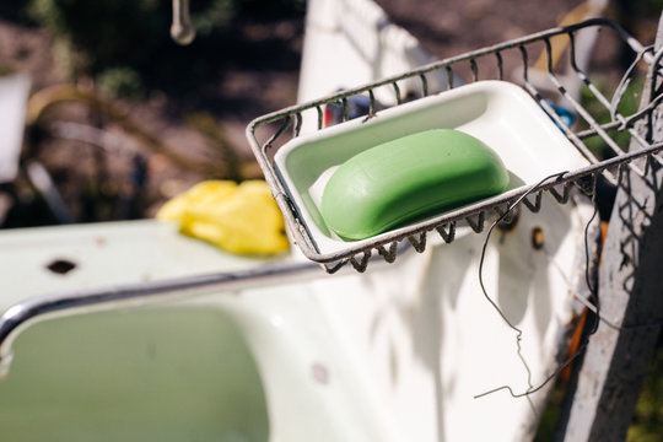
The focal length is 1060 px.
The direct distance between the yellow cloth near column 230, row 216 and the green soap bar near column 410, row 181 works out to 411 mm.
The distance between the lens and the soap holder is 512 mm.
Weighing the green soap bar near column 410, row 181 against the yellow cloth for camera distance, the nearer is the green soap bar.
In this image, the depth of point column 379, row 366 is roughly 719 mm.
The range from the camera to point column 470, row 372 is 605 mm.
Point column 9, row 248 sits 816 mm from the camera.
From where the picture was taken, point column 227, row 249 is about 850 mm away.
